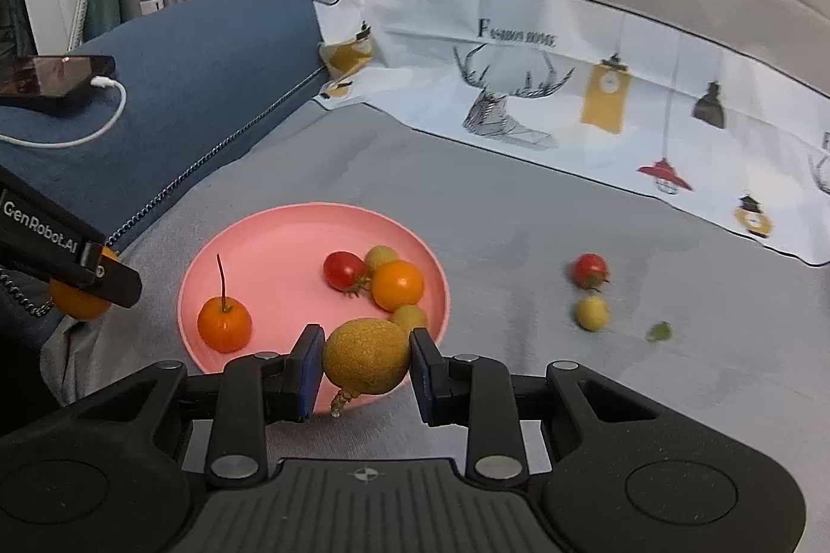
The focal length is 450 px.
How far is the grey bedspread at 699,275 from where the picture was taken? (in millimeters) Number only.

355

How wide is the red tomato at 343,270 from the gripper's point of view? (in millimeters) Number only.

35

Which one is closer up, the yellow fruit at 366,354 or the red tomato at 343,270?

yellow fruit

how far between the grey bedspread at 699,275 and the small green leaf at 659,332
(in millimeters) Number only.

104

